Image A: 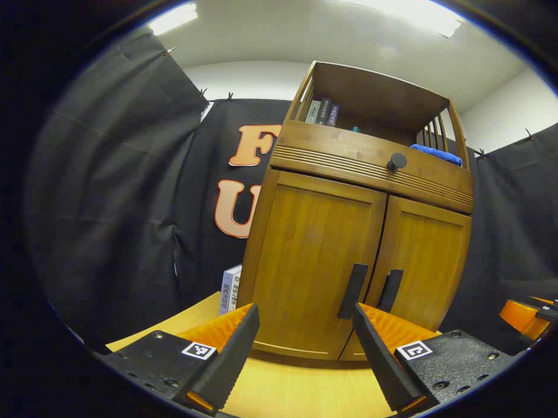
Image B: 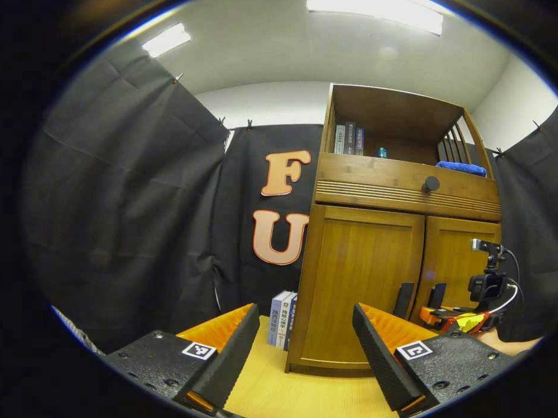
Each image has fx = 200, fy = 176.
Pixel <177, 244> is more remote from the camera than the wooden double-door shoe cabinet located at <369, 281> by 454 mm.
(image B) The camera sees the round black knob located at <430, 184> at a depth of 341 mm.
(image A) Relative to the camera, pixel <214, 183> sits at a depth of 1077 mm.
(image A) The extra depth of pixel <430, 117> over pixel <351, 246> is 213 mm.
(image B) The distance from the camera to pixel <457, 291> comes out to 261 mm.
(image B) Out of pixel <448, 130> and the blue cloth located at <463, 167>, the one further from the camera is pixel <448, 130>.
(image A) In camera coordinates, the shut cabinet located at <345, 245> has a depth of 384 mm.
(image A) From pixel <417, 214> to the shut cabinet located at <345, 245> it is 192 mm.
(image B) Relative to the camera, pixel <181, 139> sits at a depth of 757 mm.
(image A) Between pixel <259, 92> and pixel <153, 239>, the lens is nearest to pixel <153, 239>.
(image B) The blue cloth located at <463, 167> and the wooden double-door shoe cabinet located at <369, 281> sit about 480 mm from each other.
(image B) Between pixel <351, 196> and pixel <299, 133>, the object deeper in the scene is pixel <299, 133>.
